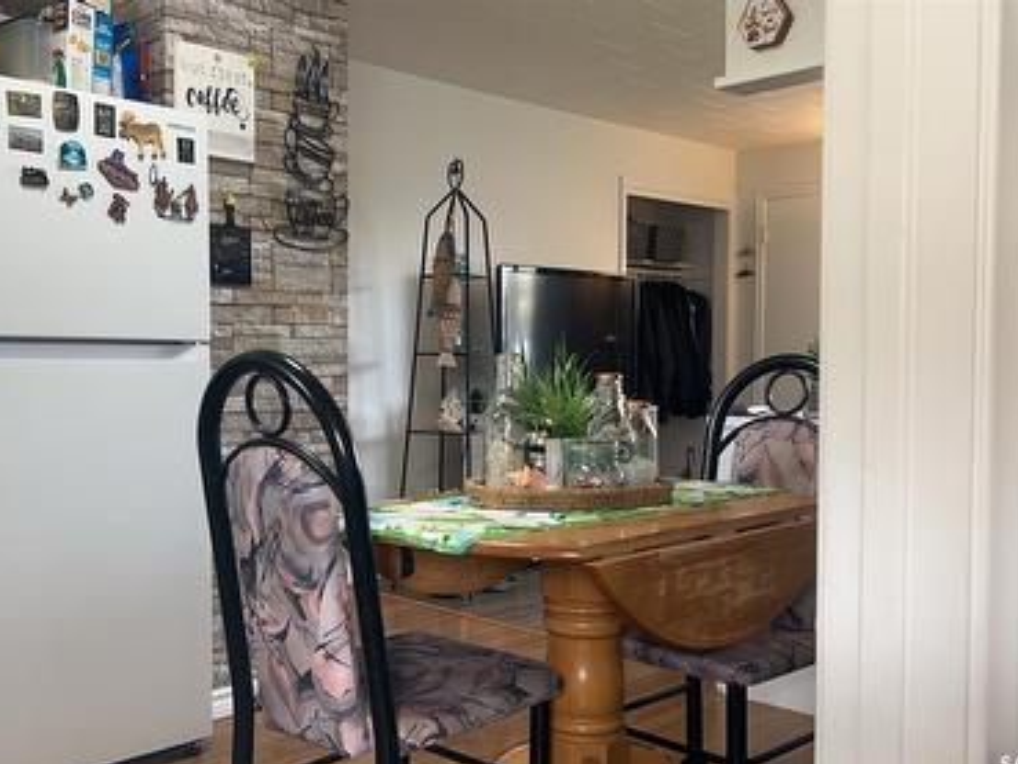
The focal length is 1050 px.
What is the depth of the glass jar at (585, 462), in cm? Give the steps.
Endpoints: (545, 466), (621, 464)
True size ≈ 14.3 cm
Apparent size = √((621 - 545)² + (466 - 464)²) = 76 px
Depth = focal length × true size / apparent size = 1050 × 14.3 / 76 = 197.6 cm
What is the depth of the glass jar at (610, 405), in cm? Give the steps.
Endpoints: (611, 372), (606, 438)
True size ≈ 13.1 cm
Apparent size = √((611 - 606)² + (438 - 372)²) = 66 px
Depth = focal length × true size / apparent size = 1050 × 13.1 / 66 = 208.4 cm
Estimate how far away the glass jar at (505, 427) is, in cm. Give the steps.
Endpoints: (504, 353), (504, 484)
True size ≈ 25.4 cm
Apparent size = 484 - 353 = 131 px
Depth = focal length × true size / apparent size = 1050 × 25.4 / 131 = 203.6 cm
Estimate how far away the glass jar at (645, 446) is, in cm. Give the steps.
Endpoints: (641, 400), (647, 483)
True size ≈ 16.6 cm
Apparent size = √((647 - 641)² + (483 - 400)²) = 83 px
Depth = focal length × true size / apparent size = 1050 × 16.6 / 83 = 210.0 cm
